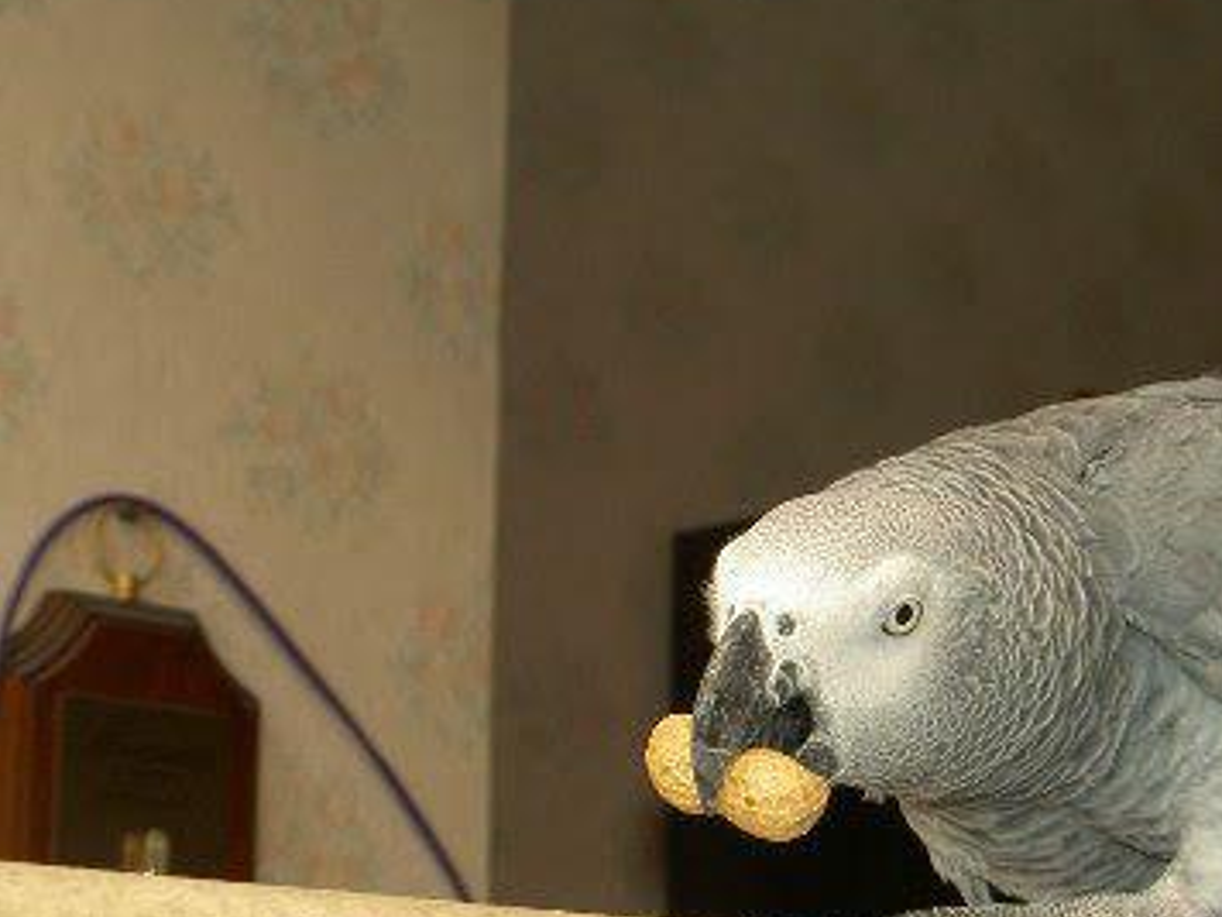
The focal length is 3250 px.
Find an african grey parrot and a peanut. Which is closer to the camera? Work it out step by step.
African grey parrot: pixel (1148, 668), depth ≈ 87.3 cm
Peanut: pixel (746, 784), depth ≈ 72.8 cm
Comparison: 72.8 < 87.3
Answer: peanut
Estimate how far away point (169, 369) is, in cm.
108.3
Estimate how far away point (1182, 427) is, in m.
0.89
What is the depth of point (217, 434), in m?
1.09
